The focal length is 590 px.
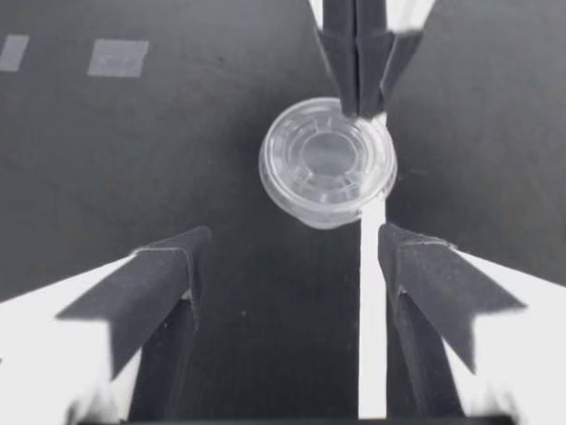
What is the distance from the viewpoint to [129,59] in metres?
0.25

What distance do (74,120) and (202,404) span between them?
0.413ft

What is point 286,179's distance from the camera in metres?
0.19

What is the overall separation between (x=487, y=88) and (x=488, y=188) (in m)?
0.05

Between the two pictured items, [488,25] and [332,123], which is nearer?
[332,123]

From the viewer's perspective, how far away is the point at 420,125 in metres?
0.24

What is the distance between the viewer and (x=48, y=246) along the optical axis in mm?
219

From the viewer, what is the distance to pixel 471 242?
0.22 m

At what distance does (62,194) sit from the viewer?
0.746ft

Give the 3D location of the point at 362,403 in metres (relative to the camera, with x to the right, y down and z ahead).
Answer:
(0.026, 0.063, 0.193)

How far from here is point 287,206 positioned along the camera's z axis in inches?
7.59

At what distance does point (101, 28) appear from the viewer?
260mm

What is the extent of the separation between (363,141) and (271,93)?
0.201 feet

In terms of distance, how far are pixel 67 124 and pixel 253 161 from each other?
0.257 ft

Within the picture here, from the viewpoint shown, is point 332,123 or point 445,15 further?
point 445,15

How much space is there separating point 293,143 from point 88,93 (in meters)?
0.10

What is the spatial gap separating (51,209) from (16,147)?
33 millimetres

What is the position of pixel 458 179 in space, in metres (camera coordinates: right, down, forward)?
(0.068, -0.013, 0.226)

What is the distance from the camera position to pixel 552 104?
239mm

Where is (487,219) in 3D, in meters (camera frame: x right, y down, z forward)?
(0.077, 0.003, 0.219)
